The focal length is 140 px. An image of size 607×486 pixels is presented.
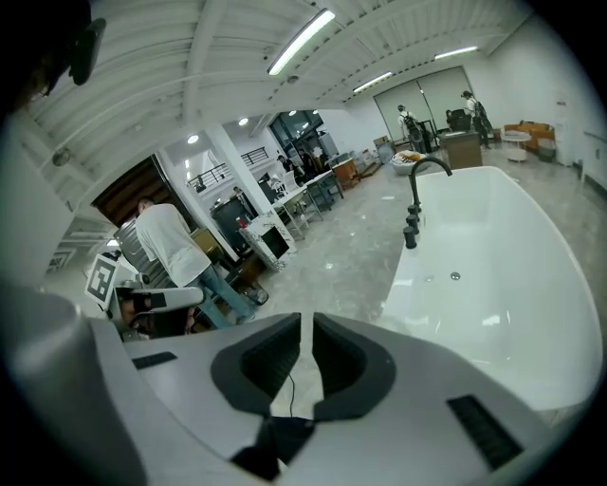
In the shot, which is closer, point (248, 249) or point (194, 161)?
point (248, 249)

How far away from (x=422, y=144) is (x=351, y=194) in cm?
257.1

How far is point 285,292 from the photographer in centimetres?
163.6

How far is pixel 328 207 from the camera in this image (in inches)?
126.39

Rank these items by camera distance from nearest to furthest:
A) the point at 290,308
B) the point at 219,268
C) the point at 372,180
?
the point at 290,308, the point at 219,268, the point at 372,180

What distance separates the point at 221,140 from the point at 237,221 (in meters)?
1.396

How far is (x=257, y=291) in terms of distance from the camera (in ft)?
5.576

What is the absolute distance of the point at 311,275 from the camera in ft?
5.431

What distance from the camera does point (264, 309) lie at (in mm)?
1560

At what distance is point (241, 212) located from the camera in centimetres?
245.1

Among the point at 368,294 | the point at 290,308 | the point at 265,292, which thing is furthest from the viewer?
the point at 265,292

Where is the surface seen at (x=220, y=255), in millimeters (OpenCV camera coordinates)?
(-1053, 131, 1612)

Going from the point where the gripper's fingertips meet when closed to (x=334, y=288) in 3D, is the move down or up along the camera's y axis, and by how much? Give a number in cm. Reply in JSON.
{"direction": "down", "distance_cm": 35.5}

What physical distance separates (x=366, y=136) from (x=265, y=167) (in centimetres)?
540.7

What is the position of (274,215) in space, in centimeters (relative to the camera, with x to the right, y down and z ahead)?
(-46.0, -42.5, 203.9)

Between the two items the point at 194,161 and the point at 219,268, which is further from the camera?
the point at 194,161

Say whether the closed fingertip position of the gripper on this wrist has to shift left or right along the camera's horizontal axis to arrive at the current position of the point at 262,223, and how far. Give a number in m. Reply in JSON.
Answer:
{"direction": "left", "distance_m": 0.598}

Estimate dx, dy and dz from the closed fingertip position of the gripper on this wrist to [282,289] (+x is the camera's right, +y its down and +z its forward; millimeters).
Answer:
(-290, 489, 1614)

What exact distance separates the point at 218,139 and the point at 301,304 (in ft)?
8.958

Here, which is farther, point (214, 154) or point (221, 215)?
point (214, 154)

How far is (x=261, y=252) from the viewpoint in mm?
2080

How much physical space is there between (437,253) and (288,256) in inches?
75.70

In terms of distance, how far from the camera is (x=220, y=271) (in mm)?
2184

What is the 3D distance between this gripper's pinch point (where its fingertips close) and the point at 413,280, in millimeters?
489

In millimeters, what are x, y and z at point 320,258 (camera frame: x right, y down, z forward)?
(180, 175, 1847)

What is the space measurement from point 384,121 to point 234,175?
5369 millimetres

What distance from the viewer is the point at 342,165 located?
144.41 inches
